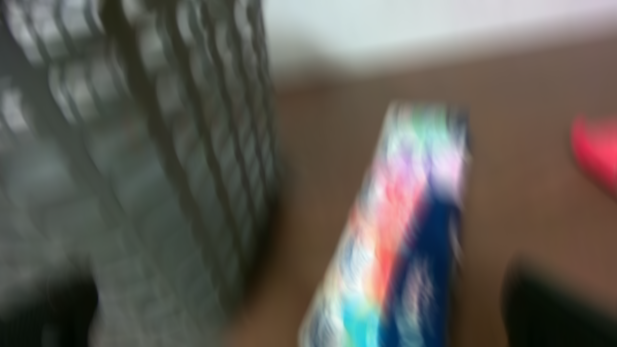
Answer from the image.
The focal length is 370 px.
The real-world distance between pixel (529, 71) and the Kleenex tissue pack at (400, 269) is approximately 417 millimetres.
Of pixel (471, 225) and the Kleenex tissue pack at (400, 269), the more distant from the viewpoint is pixel (471, 225).
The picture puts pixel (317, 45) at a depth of 592 millimetres.
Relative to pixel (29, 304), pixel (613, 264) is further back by 196 millimetres.
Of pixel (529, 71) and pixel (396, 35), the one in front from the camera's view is pixel (529, 71).
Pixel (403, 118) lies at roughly 362 millimetres from the camera.
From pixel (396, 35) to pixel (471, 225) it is 374 millimetres.
